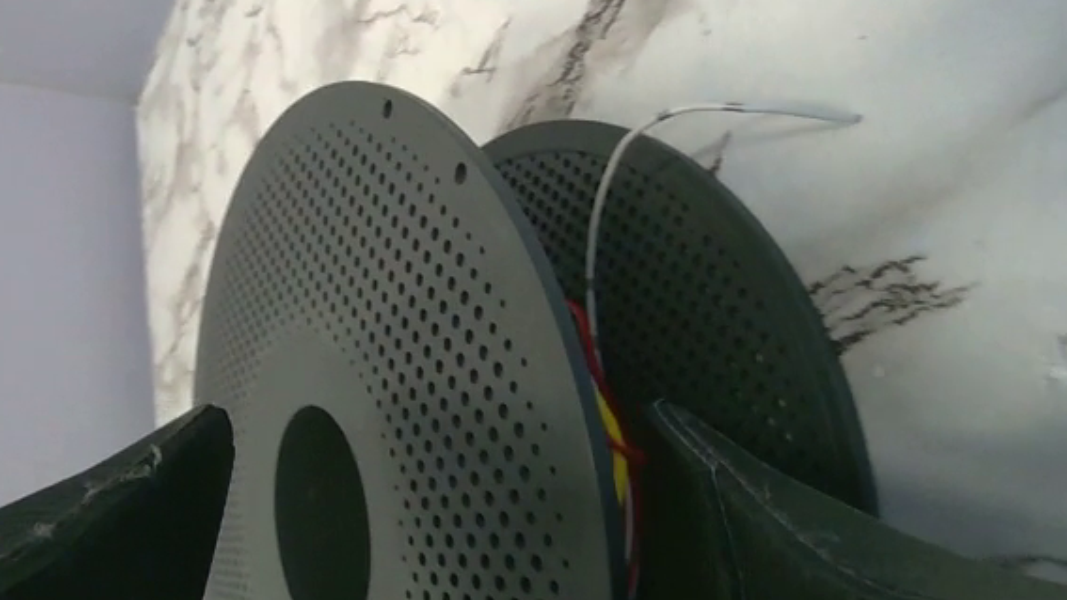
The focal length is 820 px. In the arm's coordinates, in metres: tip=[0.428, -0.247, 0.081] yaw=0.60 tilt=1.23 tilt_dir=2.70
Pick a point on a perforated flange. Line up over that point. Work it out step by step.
Perforated flange: at (396, 375)
Where the gripper would land: (438, 423)
Gap right in the picture ≈ -0.008 m
Gap up in the picture ≈ 0.009 m
Picture right, in the arm's axes = (cos(yaw), sin(yaw)) = (cos(0.60), sin(0.60)) = (0.825, 0.565)
Picture up, in the arm's axes = (-sin(yaw), cos(yaw)) = (-0.565, 0.825)
Move = gap right * picture right + gap up * picture up = -0.008 * (0.825, 0.565) + 0.009 * (-0.565, 0.825) = (-0.012, 0.003) m
New position = tip + move = (0.428, -0.247) + (-0.012, 0.003) = (0.416, -0.244) m
Distance to move = sqrt((-0.012)^2 + 0.003^2) = 0.012 m
Lined up before the move (within 0.02 m)? 0.012 < 0.02, so yes
